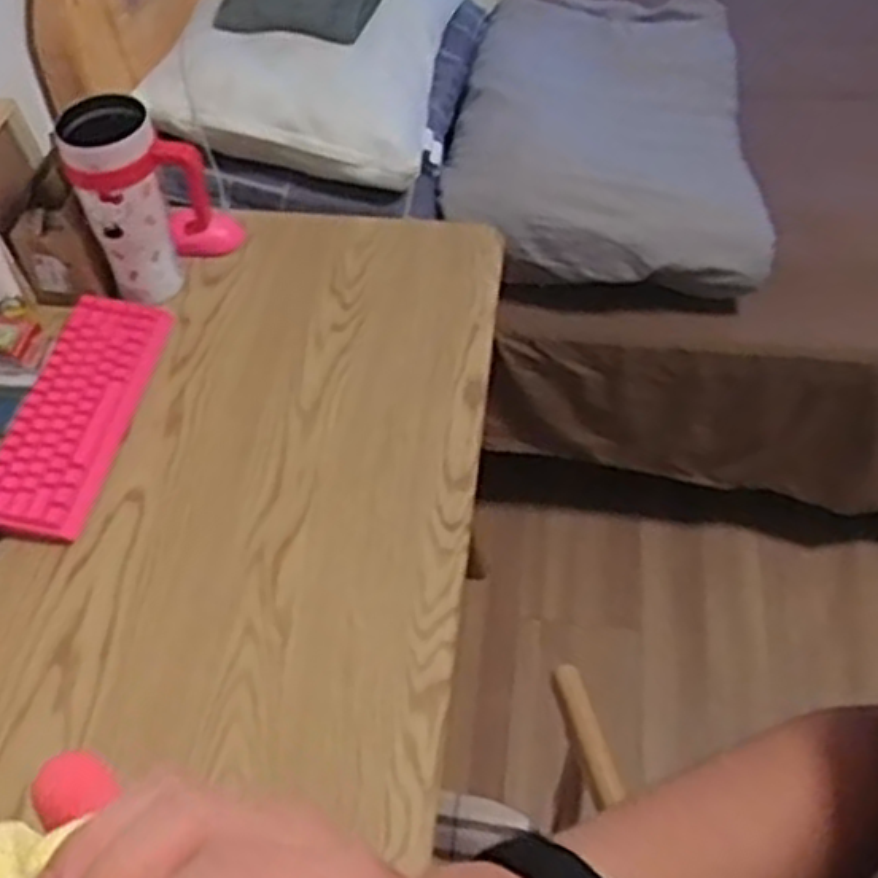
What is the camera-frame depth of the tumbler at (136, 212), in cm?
116.0
